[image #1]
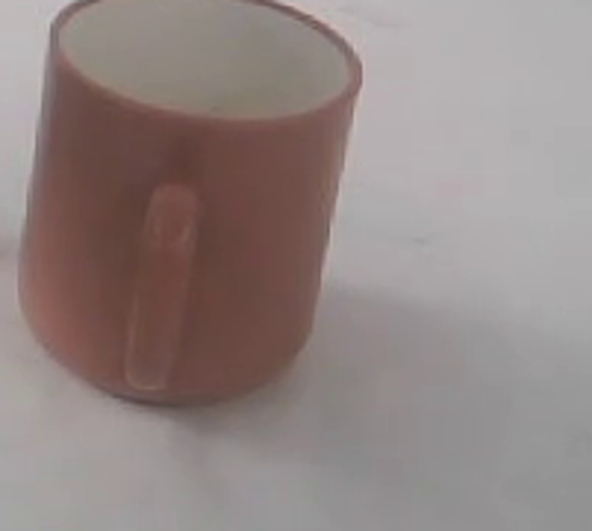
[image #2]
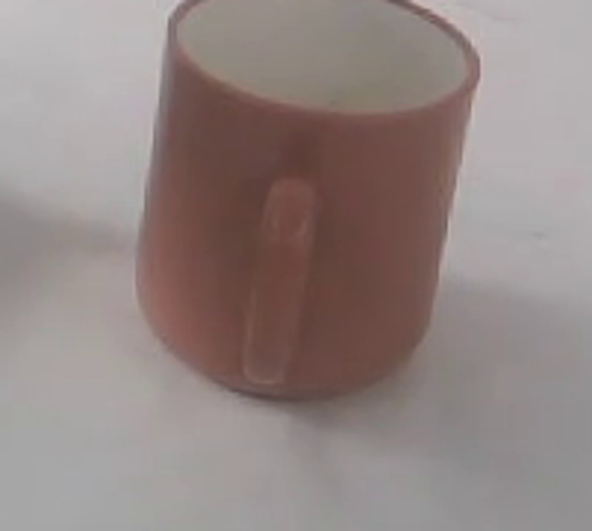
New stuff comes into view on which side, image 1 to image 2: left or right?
Left
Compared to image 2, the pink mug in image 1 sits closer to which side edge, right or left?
Left
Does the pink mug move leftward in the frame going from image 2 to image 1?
Yes
